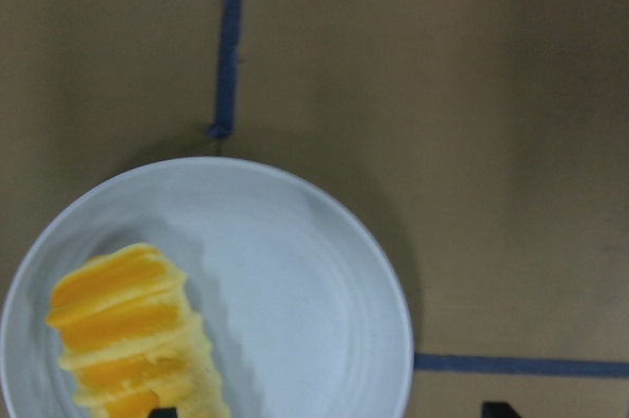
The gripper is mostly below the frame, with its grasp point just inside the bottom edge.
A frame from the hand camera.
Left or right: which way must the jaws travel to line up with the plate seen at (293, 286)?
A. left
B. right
A

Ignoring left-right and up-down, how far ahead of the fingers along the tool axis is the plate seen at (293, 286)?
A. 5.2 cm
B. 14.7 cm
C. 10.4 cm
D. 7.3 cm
C

